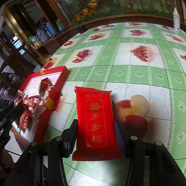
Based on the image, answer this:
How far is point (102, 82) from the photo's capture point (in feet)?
0.665

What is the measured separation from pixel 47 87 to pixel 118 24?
0.568 meters

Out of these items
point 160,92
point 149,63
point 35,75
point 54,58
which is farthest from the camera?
point 54,58

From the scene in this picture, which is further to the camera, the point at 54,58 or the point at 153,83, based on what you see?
the point at 54,58

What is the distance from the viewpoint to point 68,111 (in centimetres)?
19.2

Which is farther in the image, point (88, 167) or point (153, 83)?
point (153, 83)

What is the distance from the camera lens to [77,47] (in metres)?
0.389

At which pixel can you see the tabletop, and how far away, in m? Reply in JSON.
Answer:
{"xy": [143, 68], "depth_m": 0.182}

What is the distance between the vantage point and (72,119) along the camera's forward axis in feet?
0.577

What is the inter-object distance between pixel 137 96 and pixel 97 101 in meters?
0.081

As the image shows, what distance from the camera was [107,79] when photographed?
20.1cm

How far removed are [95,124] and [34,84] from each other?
246 mm

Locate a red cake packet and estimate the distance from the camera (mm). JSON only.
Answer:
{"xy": [95, 121], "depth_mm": 109}

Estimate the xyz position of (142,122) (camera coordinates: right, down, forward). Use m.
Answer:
(0.082, 0.048, 0.123)

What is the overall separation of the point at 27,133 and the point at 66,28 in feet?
5.236

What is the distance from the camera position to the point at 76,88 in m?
0.148

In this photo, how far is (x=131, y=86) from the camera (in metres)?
0.169

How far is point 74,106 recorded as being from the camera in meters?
0.194

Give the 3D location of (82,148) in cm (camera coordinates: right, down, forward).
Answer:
(-1.3, 6.5, 9.0)
